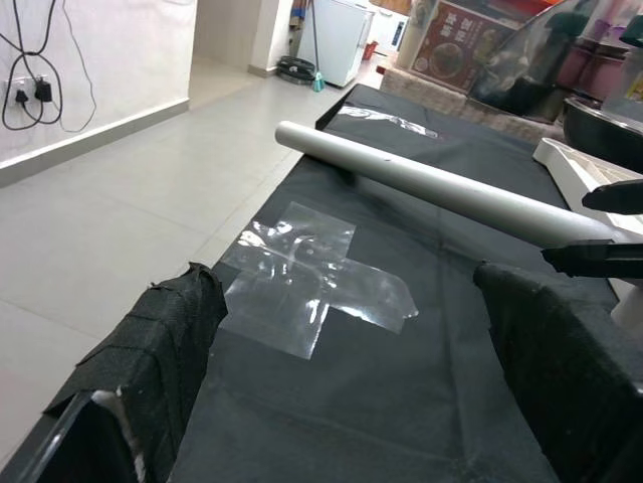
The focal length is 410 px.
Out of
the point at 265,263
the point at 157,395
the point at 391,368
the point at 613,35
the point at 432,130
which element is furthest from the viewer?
the point at 613,35

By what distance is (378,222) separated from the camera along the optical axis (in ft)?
1.19

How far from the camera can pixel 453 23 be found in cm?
113.5

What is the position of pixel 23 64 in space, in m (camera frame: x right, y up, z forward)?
(-0.924, 0.541, 1.256)

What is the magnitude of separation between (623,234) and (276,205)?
263 millimetres

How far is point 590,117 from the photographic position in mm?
889

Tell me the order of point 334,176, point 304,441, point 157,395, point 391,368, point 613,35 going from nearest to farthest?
1. point 157,395
2. point 304,441
3. point 391,368
4. point 334,176
5. point 613,35

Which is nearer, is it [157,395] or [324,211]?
[157,395]

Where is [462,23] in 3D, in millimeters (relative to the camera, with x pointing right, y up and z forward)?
(381, 602, 1129)

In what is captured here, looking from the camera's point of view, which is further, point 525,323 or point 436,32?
point 436,32

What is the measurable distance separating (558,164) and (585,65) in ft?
2.40

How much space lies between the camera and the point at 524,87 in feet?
3.83

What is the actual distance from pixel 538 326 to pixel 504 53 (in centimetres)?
126.5

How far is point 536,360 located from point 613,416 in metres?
0.02

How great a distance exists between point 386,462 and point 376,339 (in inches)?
2.89

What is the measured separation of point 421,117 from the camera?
75.0cm

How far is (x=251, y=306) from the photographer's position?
0.776 feet

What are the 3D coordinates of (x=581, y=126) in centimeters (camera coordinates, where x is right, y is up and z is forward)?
(57.5, 25.8, 91.5)

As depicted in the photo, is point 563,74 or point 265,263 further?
point 563,74

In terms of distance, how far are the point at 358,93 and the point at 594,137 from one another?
54.8 centimetres

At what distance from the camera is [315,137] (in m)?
0.43

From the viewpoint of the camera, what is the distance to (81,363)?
0.209ft

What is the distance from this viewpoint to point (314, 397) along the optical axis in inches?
7.79
